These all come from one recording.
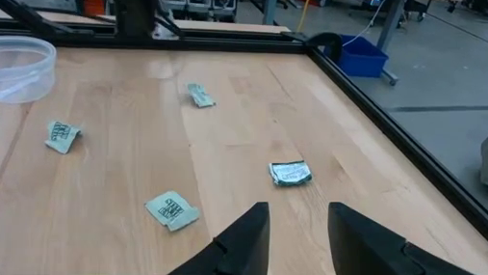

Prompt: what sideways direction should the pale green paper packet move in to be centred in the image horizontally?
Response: Right.

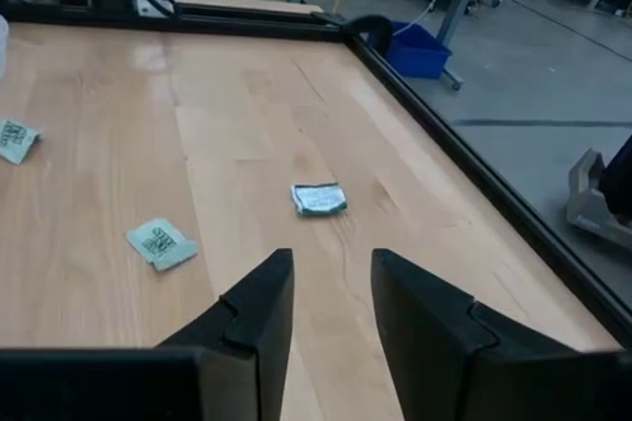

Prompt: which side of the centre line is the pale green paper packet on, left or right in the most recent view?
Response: Left.

